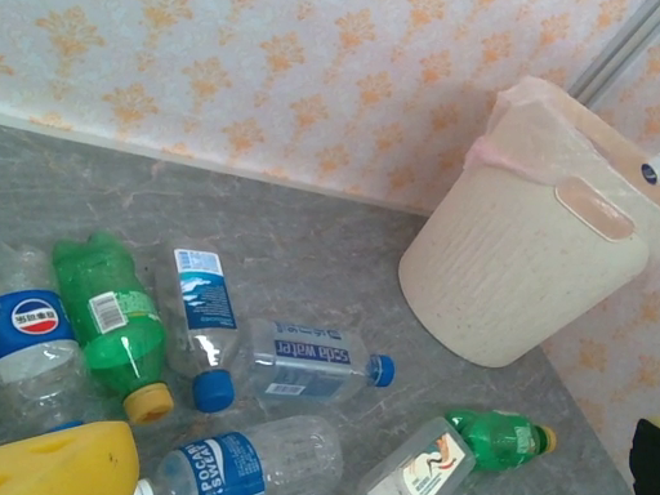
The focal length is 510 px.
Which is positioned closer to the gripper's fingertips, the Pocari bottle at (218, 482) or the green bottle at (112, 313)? Pocari bottle
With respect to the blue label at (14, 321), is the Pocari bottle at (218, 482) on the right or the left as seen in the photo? right
